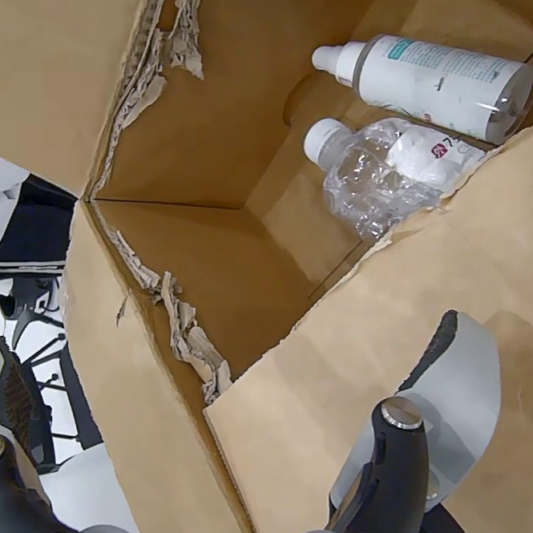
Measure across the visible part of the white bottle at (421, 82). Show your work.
Real span ~ 3.9 cm
Opposite edges: (411, 116), (434, 44)
Apparent span = sqrt((434 - 411)**2 + (116 - 44)**2) = 76 px
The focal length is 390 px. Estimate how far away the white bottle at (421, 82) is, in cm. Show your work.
Depth = focal length * real span / apparent span = 390 * 3.9 / 76 = 20.0 cm
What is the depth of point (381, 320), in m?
0.128
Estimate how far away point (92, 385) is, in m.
0.305
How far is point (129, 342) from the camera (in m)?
0.252
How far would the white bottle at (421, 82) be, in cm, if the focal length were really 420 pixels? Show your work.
Depth = focal length * real span / apparent span = 420 * 3.9 / 76 = 21.6 cm
